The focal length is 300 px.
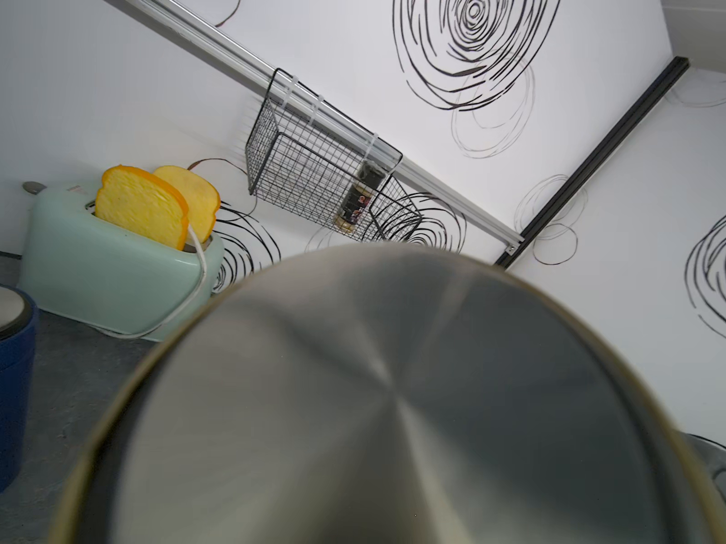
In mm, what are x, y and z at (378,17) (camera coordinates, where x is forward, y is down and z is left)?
(479, -373, -26)

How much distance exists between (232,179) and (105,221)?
20.1 cm

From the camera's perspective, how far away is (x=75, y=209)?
1.359 ft

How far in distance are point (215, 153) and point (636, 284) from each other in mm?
928

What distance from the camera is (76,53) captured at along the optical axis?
0.41 m

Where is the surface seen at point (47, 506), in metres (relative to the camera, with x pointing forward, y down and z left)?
(0.331, 0.227, 0.326)

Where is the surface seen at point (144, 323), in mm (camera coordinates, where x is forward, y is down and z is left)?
(473, 73, 325)

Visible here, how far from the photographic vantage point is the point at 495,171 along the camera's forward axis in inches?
28.92

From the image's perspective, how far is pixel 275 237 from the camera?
2.192ft

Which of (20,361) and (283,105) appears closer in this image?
(20,361)

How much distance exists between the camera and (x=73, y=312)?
452 millimetres

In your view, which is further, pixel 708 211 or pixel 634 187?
pixel 634 187

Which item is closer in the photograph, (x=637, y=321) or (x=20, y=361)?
(x=20, y=361)

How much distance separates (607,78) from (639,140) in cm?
19.0

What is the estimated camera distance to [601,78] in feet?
2.21

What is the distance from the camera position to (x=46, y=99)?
42.7 centimetres

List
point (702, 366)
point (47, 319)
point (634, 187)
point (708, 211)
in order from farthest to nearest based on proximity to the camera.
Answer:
1. point (634, 187)
2. point (708, 211)
3. point (702, 366)
4. point (47, 319)

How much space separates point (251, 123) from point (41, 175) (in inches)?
12.04

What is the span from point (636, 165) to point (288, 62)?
853 millimetres

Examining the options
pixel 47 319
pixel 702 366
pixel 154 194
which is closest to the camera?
pixel 154 194

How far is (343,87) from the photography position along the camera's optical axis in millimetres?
520

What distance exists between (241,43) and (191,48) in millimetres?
66

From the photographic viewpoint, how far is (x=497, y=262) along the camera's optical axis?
95.6 cm
